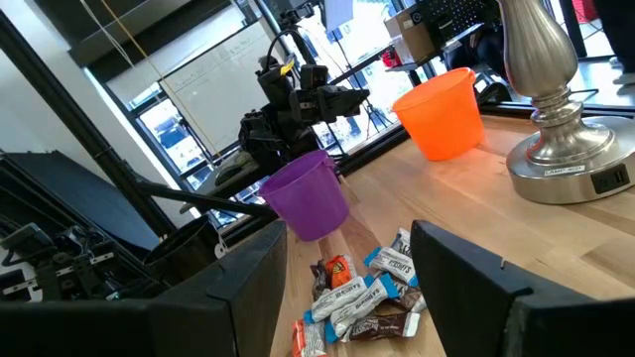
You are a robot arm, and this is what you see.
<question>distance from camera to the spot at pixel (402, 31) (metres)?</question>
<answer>2.394 metres</answer>
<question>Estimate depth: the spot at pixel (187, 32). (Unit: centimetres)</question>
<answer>321.0 centimetres</answer>
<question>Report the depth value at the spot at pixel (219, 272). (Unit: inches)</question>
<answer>2.7 inches</answer>
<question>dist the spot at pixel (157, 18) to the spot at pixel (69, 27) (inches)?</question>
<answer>32.1 inches</answer>
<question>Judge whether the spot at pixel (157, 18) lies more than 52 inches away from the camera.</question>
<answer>yes</answer>
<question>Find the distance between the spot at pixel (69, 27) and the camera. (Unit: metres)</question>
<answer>3.052 metres</answer>
